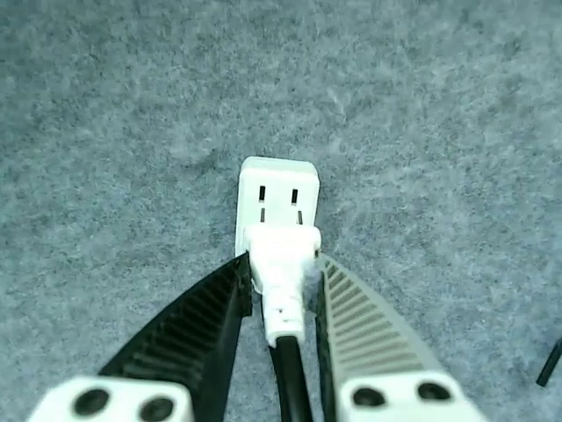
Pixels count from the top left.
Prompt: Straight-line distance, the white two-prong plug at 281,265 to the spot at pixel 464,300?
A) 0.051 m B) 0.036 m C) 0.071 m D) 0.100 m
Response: D

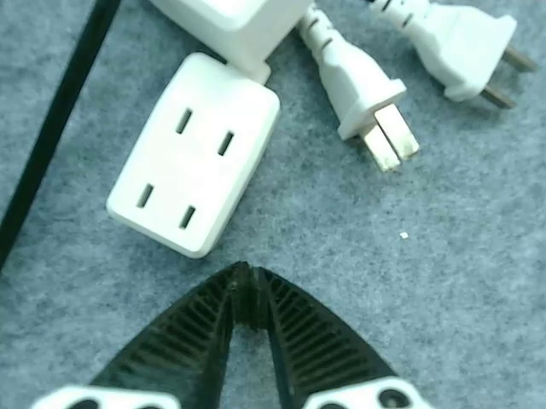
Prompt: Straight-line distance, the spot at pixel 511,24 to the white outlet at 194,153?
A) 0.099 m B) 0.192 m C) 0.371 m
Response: A

